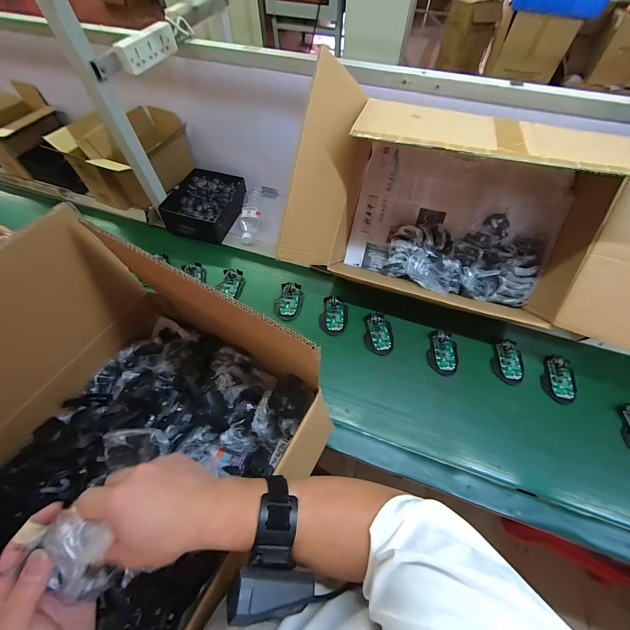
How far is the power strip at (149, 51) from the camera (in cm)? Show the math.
Endpoints: (119, 62), (174, 34)
True size ≈ 14.0 cm
Size in pixels = sqrt((174 - 119)^2 + (62 - 34)^2) = 62 px
Focal length ≈ 280 px
Distance from the camera = focal length * true size / size in pixels = 280 * 14.0 / 62 = 63.2 cm
